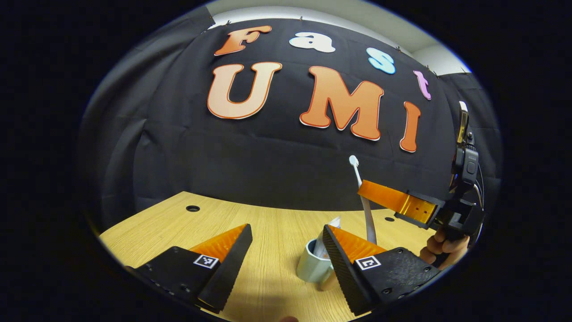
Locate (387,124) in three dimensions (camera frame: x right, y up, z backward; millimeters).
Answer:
(495, 219, -547)

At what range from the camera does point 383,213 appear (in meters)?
0.62

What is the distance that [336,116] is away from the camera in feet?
1.75

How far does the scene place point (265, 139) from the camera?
1.809ft

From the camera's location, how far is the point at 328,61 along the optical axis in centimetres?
49.4

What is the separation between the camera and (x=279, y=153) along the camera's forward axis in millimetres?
561

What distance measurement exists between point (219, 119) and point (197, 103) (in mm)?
169

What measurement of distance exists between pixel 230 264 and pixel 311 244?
0.715ft

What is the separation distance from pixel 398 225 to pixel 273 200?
0.63 m

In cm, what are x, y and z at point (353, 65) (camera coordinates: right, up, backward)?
(34.4, 57.6, -49.7)

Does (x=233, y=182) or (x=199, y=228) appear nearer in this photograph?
(x=199, y=228)

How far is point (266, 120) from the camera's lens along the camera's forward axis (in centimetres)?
53.9

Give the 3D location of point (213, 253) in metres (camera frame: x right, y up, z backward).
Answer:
(-0.054, -0.076, -0.078)

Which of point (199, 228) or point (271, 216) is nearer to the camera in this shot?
point (199, 228)

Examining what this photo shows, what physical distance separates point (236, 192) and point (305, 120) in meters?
0.45

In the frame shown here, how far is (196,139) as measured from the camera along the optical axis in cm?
54.3

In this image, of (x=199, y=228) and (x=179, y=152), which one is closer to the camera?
(x=199, y=228)

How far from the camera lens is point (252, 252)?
29.2cm

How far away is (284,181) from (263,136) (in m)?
0.23

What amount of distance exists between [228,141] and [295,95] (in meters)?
0.35

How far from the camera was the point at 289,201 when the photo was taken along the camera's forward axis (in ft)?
1.95
